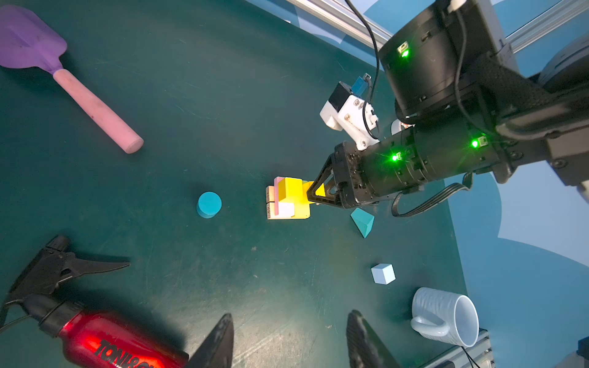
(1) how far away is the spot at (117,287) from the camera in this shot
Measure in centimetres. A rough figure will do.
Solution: ~24cm
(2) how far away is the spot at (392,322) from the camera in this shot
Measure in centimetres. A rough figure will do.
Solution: ~44cm
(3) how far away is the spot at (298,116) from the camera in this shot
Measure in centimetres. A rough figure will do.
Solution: ~42cm
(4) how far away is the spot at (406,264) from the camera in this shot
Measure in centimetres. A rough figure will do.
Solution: ~49cm
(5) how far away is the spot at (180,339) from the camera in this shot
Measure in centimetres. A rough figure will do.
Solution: ~26cm
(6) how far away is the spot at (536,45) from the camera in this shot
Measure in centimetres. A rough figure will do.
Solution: ~56cm
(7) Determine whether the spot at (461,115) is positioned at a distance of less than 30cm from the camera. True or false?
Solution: true
